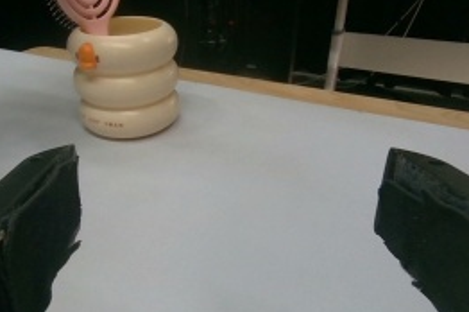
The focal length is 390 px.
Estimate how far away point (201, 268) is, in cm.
23.5
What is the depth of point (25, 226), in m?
0.070
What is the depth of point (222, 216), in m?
0.276
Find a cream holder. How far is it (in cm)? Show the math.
Pixel: (127, 72)
Edge pixels: (75, 79), (177, 74)
Size in pixels = √((177 - 75)² + (79 - 74)²) = 102 px
True size ≈ 9.4 cm
Depth = focal length × true size / size in pixels = 390 × 9.4 / 102 = 35.9 cm
